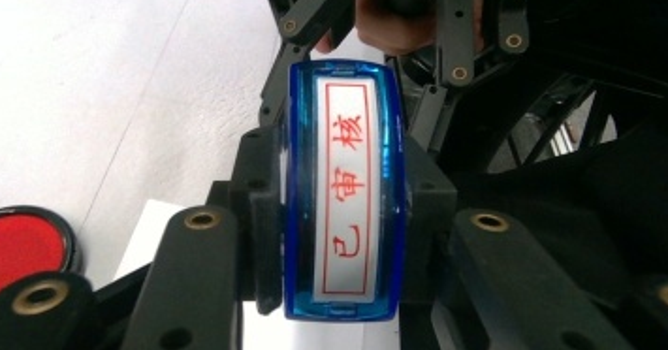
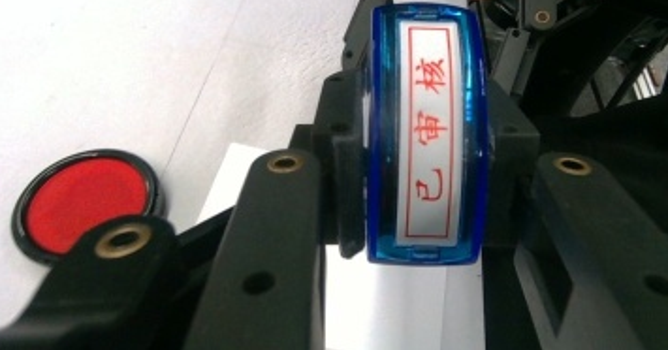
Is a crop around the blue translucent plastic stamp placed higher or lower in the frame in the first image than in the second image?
lower
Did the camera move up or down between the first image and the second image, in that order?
down
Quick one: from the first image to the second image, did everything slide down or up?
up
